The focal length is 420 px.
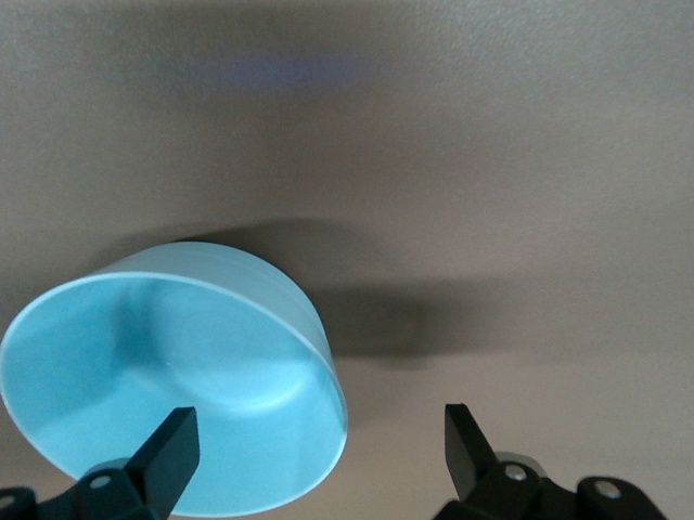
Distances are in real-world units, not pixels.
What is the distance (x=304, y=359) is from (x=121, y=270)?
0.087 m

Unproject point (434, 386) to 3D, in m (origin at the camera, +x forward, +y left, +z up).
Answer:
(0.192, -0.039, -0.057)

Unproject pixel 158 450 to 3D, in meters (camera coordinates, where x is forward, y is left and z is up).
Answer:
(0.120, 0.055, -0.055)

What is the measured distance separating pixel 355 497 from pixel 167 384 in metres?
0.122

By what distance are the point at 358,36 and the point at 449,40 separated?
2.7 centimetres

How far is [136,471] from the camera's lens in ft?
0.371

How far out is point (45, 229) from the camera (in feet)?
0.518

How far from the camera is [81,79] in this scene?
133mm

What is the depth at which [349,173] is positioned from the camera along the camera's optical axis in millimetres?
146

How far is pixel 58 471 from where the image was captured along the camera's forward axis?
22.8 centimetres

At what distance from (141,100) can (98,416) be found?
12.9cm

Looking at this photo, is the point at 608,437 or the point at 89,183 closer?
the point at 89,183

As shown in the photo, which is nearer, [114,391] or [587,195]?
[587,195]

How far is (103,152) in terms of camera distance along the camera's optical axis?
0.144 meters

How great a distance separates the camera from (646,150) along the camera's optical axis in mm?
140

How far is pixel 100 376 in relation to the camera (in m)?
0.175

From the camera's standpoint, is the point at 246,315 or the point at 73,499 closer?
the point at 73,499

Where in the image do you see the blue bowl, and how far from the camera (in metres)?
[162, 368], 0.190 metres
